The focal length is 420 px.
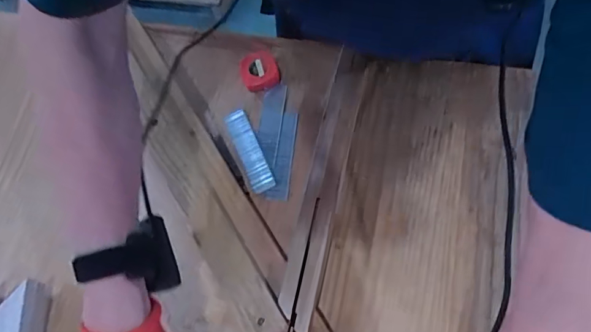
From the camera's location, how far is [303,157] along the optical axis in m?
0.510

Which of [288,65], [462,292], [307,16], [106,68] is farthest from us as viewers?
[307,16]

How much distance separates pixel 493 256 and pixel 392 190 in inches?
4.88

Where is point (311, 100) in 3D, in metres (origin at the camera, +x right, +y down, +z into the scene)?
(0.021, -0.084, 0.536)

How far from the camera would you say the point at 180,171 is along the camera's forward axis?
18.81 inches

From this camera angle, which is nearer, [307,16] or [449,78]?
[449,78]

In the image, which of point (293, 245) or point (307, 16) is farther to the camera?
point (307, 16)

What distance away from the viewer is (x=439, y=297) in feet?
1.414

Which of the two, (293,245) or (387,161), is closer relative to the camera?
(293,245)

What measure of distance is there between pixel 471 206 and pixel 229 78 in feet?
1.100

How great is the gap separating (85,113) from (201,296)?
22.0 centimetres

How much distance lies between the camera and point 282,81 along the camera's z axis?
546mm

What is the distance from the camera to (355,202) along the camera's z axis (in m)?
0.479

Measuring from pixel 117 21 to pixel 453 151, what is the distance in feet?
1.217

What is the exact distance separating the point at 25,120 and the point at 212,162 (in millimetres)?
294

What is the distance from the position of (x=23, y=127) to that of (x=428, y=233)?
0.546 metres

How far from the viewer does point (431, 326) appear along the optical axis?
423mm

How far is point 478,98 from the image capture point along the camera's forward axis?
50.4 cm

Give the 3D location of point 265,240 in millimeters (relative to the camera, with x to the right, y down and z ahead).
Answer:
(-33, 80, 455)

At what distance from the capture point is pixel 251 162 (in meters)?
0.513

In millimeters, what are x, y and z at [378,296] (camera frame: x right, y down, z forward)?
(87, 137, 440)

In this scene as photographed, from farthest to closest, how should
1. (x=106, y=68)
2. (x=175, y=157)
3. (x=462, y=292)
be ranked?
(x=175, y=157)
(x=462, y=292)
(x=106, y=68)

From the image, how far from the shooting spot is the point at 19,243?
50.7cm
